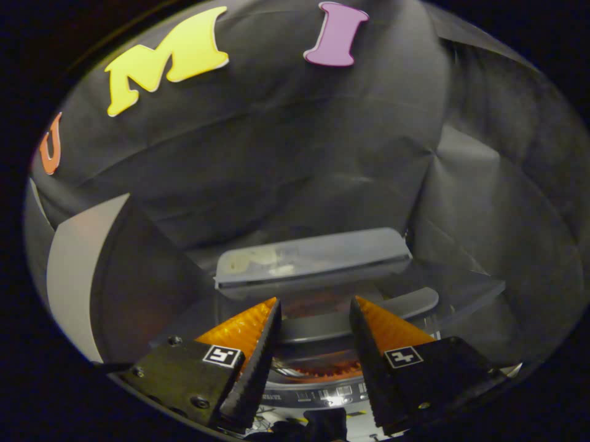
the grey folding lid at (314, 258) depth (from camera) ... 32.5 cm
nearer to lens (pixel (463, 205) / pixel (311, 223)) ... Pixel (463, 205)
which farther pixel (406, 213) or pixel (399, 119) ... Pixel (406, 213)
